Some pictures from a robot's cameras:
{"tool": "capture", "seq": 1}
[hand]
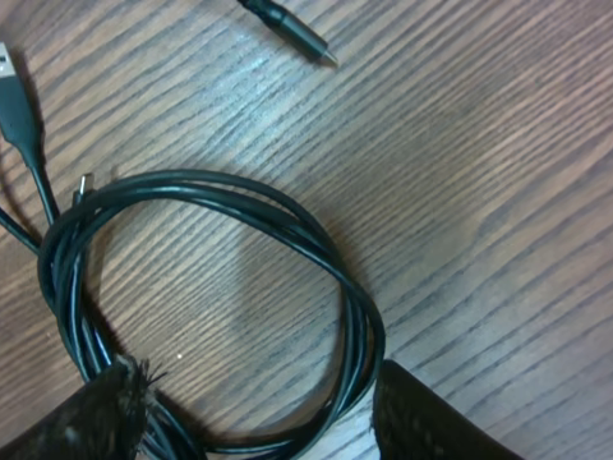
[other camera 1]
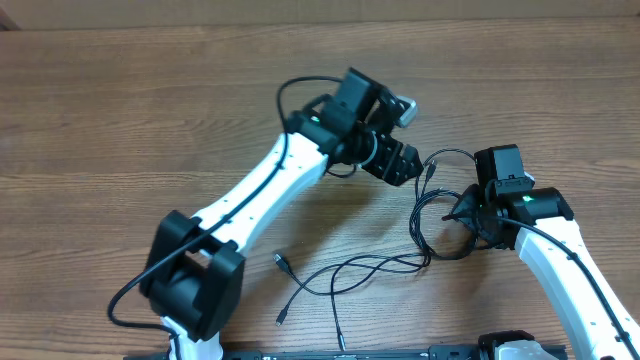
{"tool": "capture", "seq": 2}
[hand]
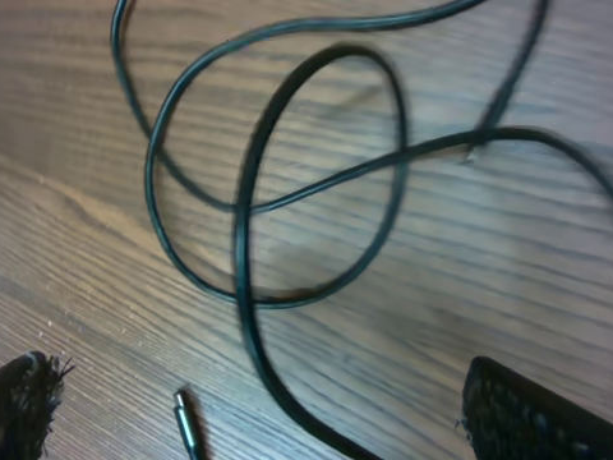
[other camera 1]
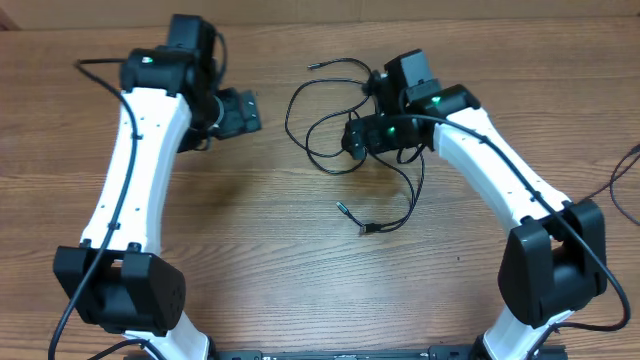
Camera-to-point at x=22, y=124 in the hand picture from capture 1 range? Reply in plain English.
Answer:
It's about 160mm away.
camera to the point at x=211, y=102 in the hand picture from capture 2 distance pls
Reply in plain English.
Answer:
216mm from the camera.
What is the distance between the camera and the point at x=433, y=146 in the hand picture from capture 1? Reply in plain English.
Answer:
168mm.
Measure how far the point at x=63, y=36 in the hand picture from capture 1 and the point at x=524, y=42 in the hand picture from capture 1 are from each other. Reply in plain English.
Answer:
Roughly 182mm.
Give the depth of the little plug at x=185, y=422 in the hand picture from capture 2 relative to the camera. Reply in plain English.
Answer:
The depth is 223mm.
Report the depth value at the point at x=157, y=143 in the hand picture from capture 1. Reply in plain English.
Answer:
Depth: 169mm.
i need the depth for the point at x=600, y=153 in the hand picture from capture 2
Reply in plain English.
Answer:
I'd say 185mm.
